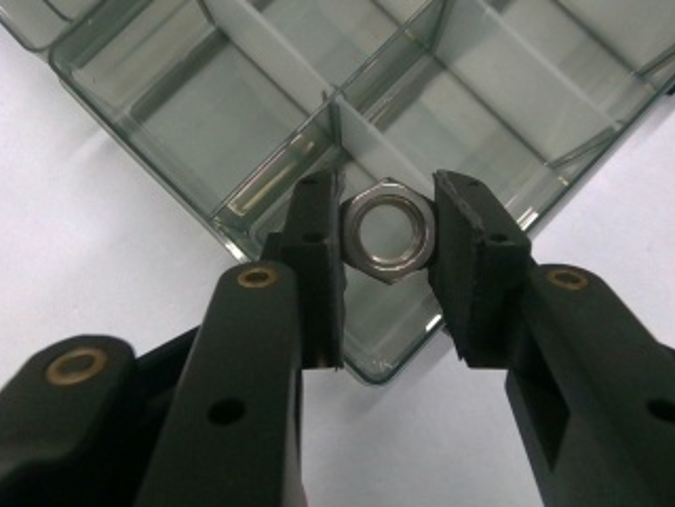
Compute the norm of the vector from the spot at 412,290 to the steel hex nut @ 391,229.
0.9 in.
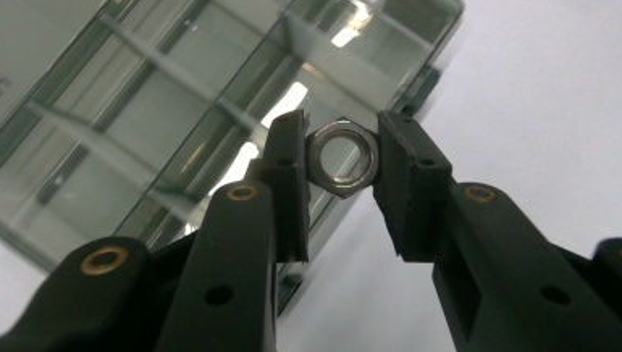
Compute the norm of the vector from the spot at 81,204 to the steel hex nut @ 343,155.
5.5 in.
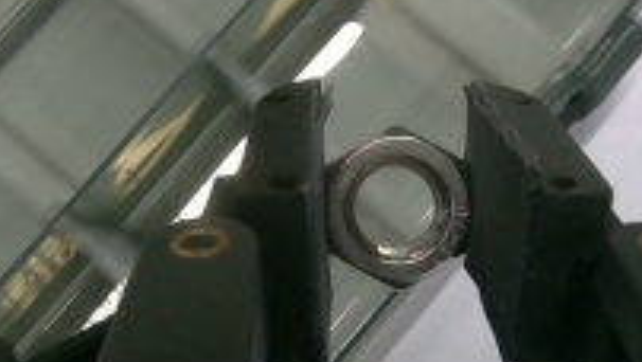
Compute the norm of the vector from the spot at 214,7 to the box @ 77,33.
1.5 in.
